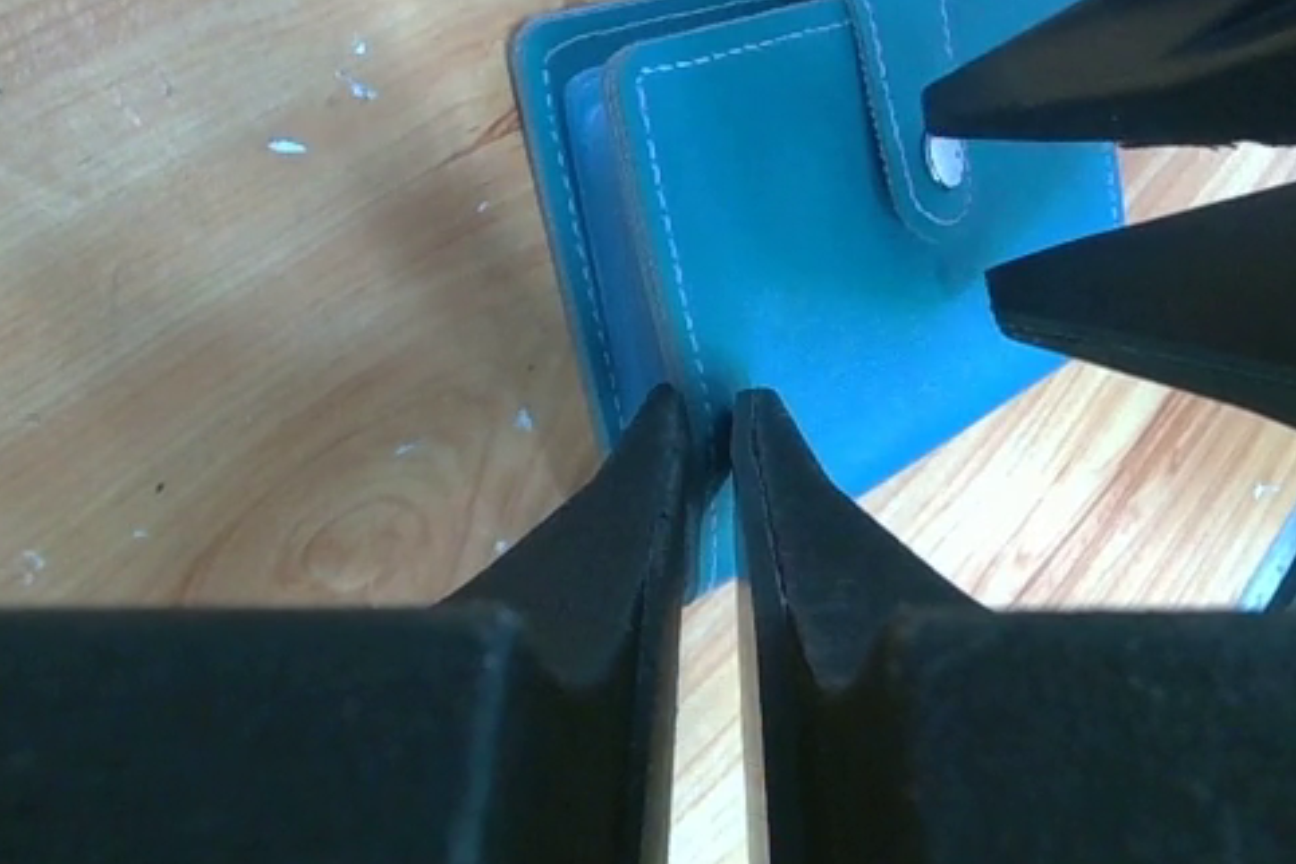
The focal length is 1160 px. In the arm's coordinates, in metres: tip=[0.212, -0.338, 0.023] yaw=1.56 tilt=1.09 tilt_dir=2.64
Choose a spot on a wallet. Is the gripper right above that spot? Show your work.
Wallet: pixel (779, 234)
Spot straight below the gripper: (641, 400)
Error right in the image ≈ 0.005 m
Error up in the image ≈ 0.022 m
Image right, in the arm's axes = (cos(yaw), sin(yaw)) = (cos(1.56), sin(1.56)) = (0.011, 1.000)
Image up, in the arm's axes = (-sin(yaw), cos(yaw)) = (-1.000, 0.011)
Move = error right × image right + error up × image up = 0.005 × (0.011, 1.000) + 0.022 × (-1.000, 0.011) = (-0.022, 0.005) m
Target = tip + move = (0.212, -0.338) + (-0.022, 0.005) = (0.190, -0.333) m
Distance to move = √((-0.022)² + 0.005²) = 0.023 m
Lined up (within 0.02 m)? 0.023 ≥ 0.02, so no
